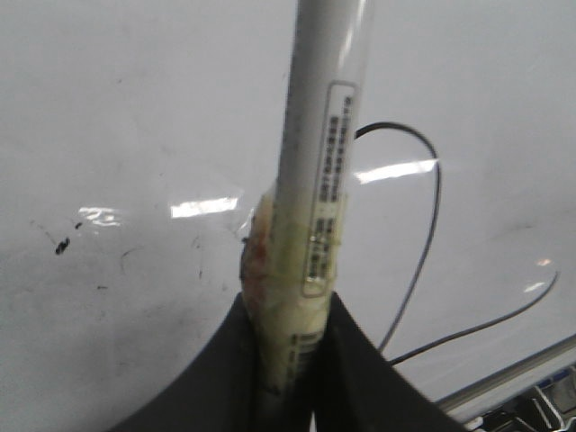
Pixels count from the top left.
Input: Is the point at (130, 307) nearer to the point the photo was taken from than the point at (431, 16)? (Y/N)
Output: Y
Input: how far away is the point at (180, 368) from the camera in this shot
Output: 0.191 m
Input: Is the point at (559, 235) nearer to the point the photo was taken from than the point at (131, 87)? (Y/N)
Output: N
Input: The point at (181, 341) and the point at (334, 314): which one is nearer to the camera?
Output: The point at (334, 314)
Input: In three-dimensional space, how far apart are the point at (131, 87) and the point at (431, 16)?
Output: 0.175 m
